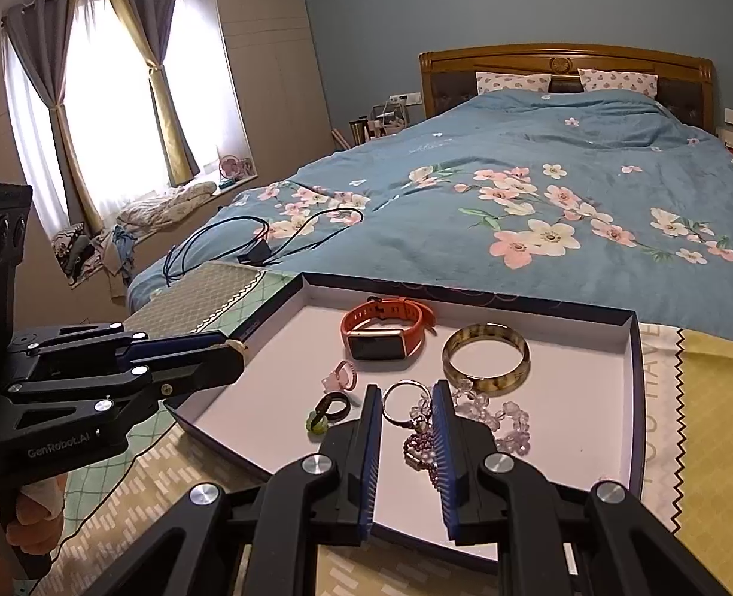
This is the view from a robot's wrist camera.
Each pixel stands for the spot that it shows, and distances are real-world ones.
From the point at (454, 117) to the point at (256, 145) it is 142.4 cm.
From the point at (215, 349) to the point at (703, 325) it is 47.6 cm.
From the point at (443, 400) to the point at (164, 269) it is 102.0 cm.
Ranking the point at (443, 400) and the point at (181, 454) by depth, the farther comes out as the point at (181, 454).
